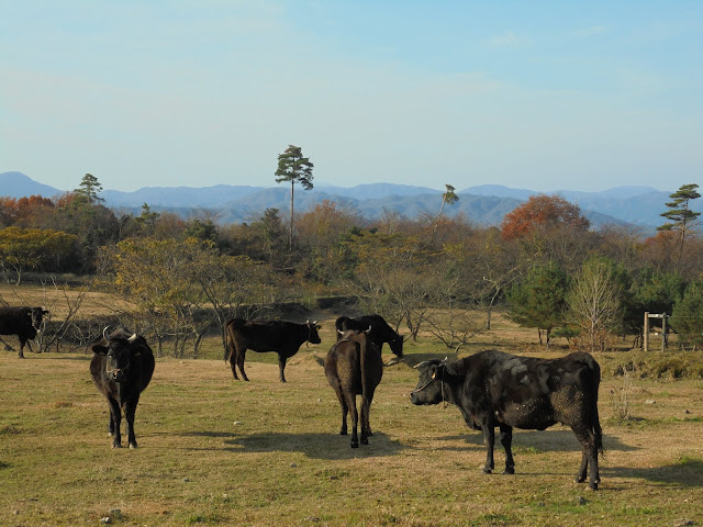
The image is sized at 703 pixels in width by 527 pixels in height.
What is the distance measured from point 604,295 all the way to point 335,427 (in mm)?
30059

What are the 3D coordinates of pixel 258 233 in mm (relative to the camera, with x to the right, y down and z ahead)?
(-10046, -3270, 75062)

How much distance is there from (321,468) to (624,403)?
7.38m

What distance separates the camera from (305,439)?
12.3 meters

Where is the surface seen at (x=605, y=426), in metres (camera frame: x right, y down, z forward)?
(5.01, 3.21, 13.66)

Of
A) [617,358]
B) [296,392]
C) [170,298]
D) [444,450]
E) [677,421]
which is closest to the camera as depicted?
[444,450]

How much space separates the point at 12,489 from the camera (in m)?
9.24

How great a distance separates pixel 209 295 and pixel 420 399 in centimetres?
3174

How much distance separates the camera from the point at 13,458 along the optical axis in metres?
10.8

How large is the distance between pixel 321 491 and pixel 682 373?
18.3 meters

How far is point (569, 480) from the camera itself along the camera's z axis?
9438 mm

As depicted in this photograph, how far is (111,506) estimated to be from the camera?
27.5 ft

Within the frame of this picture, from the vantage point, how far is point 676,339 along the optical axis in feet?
148

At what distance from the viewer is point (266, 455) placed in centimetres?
1123

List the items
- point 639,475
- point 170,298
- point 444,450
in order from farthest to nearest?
point 170,298
point 444,450
point 639,475

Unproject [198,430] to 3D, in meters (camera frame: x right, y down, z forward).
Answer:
(-2.88, 3.15, 13.02)

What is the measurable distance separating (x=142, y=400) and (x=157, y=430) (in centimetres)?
314

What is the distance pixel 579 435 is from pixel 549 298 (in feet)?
123

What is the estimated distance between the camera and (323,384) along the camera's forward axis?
773 inches

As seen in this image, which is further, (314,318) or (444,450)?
(314,318)

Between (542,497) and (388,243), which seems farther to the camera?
(388,243)

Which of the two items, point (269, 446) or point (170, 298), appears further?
point (170, 298)

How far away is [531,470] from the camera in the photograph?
1011 cm
